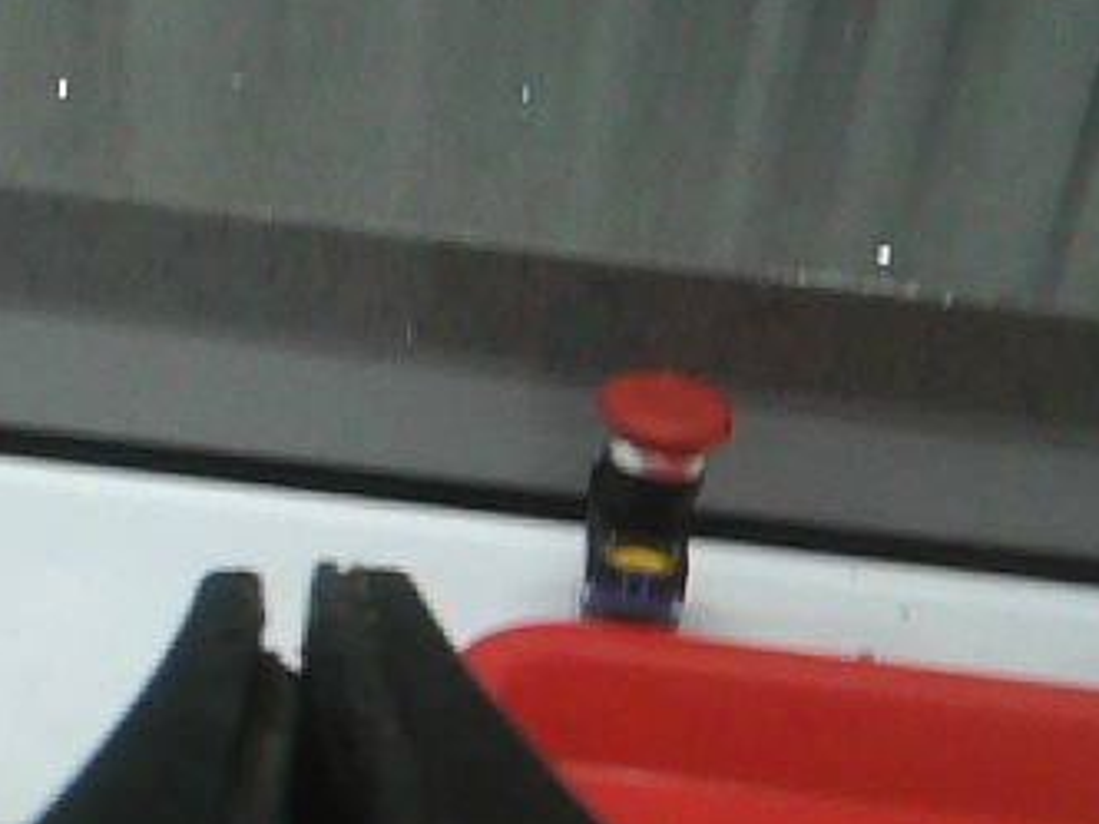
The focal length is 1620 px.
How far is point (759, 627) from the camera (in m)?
0.509
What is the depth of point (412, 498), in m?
0.566
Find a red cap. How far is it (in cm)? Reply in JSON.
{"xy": [676, 415], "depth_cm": 46.3}
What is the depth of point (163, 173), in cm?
54.9
